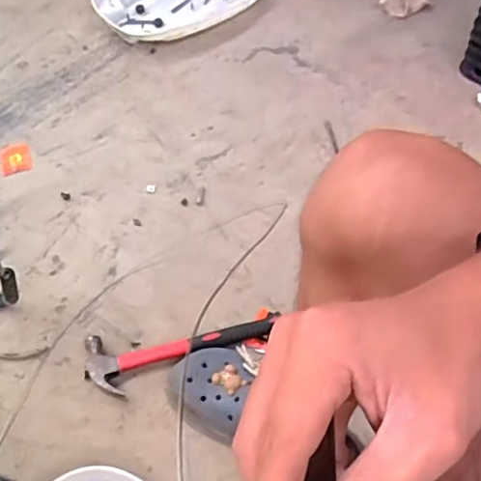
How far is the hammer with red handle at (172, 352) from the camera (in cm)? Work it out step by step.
Edge pixels: (85, 365), (268, 338)
Real size ~ 25.6 cm
Apparent size = sqrt((268 - 85)**2 + (365 - 338)**2) = 185 px
Focal length ~ 560 px
Distance = focal length * real size / apparent size = 560 * 25.6 / 185 = 77.5 cm
